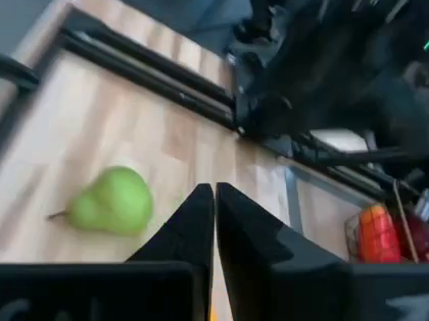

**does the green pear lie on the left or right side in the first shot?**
left

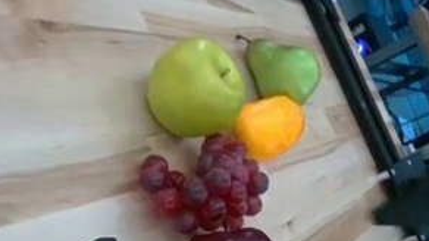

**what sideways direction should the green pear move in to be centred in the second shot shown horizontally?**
left

